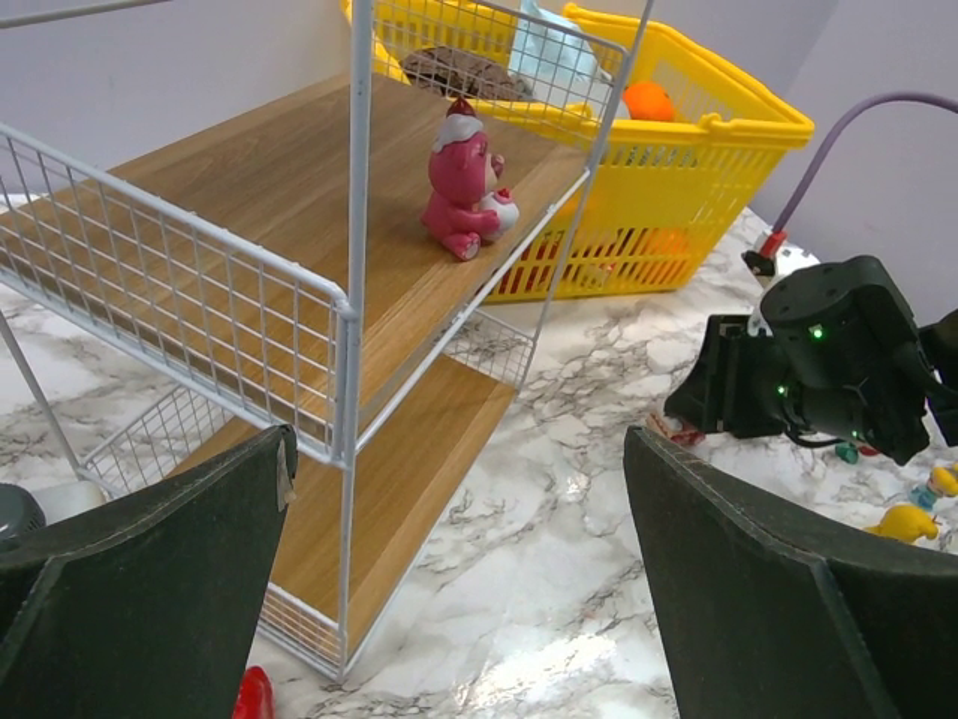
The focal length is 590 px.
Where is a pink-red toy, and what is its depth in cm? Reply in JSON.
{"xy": [467, 216], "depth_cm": 28.3}
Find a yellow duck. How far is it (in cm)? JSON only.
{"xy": [906, 523], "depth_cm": 50.8}
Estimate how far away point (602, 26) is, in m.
0.756
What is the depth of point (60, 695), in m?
0.069
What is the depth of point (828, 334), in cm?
35.0
